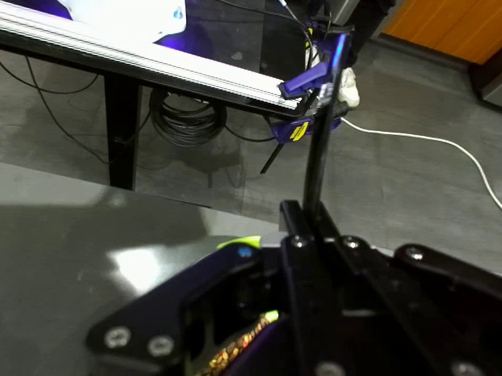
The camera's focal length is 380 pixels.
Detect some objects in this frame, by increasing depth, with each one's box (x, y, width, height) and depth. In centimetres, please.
1. purple clamp: [279, 62, 53, 38], 51.5 cm
2. purple clamp: [271, 116, 70, 28], 63.3 cm
3. coiled black cable: [149, 89, 126, 58], 75.4 cm

